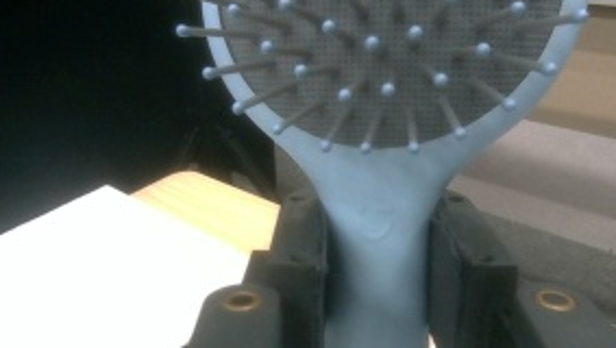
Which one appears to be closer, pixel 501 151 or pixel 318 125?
pixel 318 125

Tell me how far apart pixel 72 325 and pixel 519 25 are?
0.359 metres

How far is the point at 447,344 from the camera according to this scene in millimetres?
81

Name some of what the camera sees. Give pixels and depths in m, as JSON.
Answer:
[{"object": "brush", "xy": [382, 129], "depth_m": 0.086}]

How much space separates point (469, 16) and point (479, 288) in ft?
0.148

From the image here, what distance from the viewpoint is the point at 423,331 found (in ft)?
0.305

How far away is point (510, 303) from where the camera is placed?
0.238ft

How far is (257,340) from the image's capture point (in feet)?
0.206

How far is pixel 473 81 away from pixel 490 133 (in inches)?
0.42

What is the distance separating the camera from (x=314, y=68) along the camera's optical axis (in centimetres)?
8.5

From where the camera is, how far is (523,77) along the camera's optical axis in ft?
0.263

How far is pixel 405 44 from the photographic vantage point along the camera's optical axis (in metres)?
0.082

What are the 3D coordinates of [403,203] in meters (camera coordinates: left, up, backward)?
(-0.018, -0.006, -0.088)

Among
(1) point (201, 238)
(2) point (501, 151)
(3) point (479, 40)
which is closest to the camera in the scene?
(3) point (479, 40)

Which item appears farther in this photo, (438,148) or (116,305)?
(116,305)

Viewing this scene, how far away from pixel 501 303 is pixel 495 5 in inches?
1.94

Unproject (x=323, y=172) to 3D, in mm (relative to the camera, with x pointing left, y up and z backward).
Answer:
(-3, 0, -90)

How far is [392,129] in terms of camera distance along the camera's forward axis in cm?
8.5
